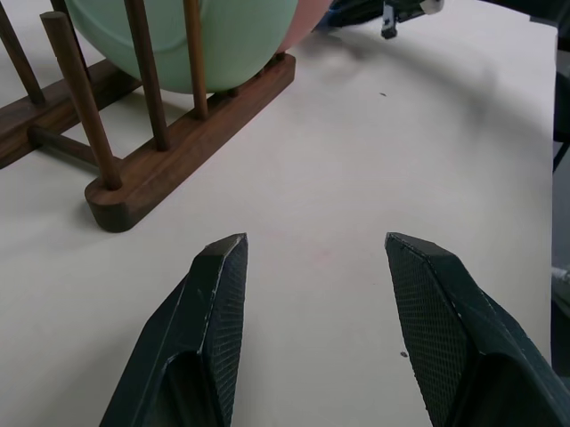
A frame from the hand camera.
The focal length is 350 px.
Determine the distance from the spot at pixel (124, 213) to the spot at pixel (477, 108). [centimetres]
30.6 centimetres.

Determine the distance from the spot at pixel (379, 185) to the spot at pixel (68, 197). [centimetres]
18.5 centimetres.

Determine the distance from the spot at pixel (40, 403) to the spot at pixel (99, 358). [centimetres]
2.2 centimetres.

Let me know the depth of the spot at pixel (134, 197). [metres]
0.179 metres.

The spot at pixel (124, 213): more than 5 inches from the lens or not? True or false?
True.

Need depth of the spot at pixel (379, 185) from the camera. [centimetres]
22.7 centimetres.

